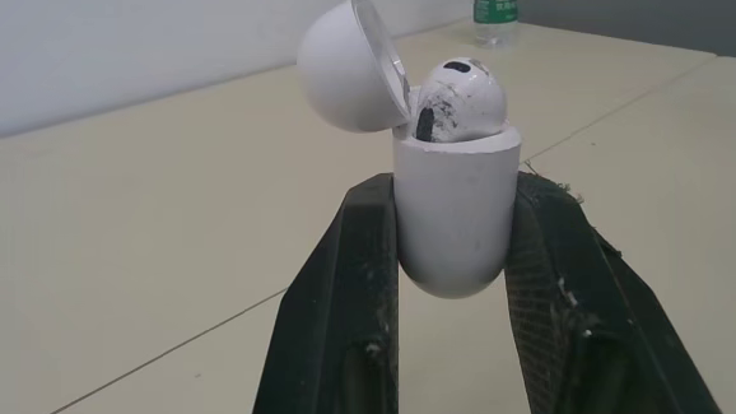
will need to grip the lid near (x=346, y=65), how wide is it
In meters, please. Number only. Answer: 0.015
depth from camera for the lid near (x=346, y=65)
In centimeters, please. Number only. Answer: 7.2
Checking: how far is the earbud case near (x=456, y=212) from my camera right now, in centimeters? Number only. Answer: 7.6
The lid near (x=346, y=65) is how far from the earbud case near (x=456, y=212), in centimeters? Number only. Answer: 2.7
